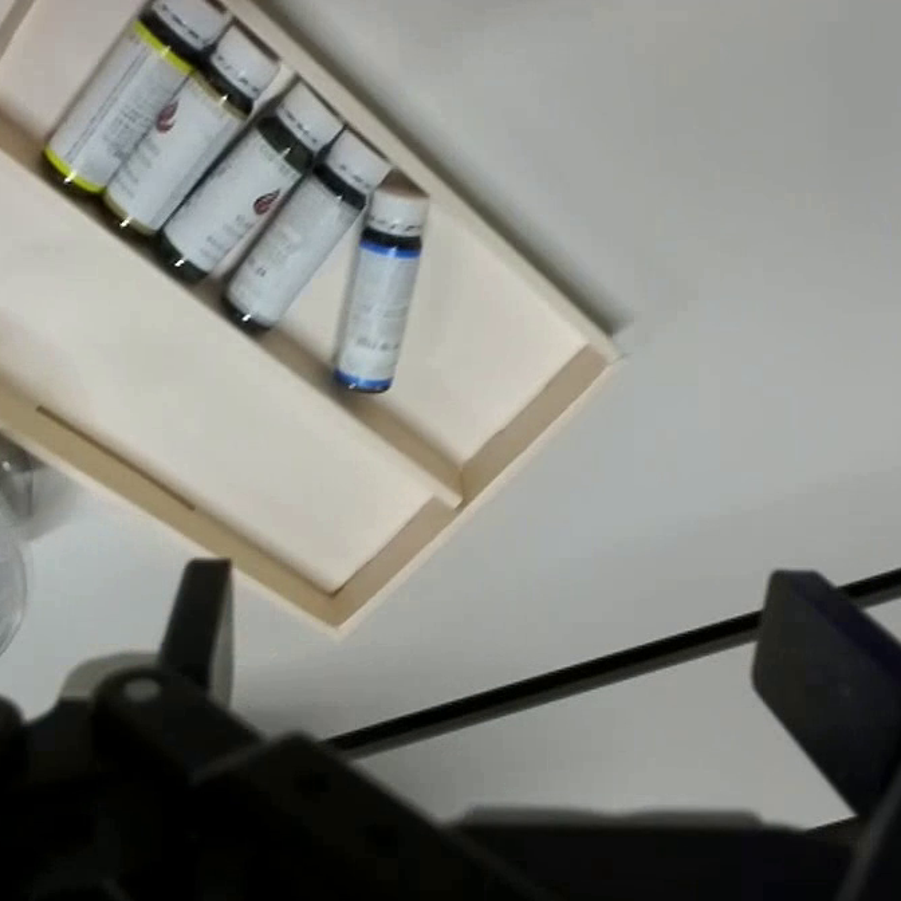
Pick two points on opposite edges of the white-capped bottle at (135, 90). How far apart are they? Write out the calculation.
Actual size: about 2.4 cm
Edges: (100, 65), (161, 109)
Apparent size = sqrt((161 - 100)^2 + (109 - 65)^2) = 75 px
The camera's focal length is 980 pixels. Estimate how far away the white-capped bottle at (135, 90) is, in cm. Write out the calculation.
Distance from the camera = focal length * actual size / apparent size = 980 * 2.4 / 75 = 31.4 cm
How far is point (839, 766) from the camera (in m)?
0.135
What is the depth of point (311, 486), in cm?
43.6
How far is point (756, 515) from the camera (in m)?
0.464
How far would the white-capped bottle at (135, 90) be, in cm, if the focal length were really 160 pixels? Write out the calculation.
Distance from the camera = focal length * actual size / apparent size = 160 * 2.4 / 75 = 5.1 cm
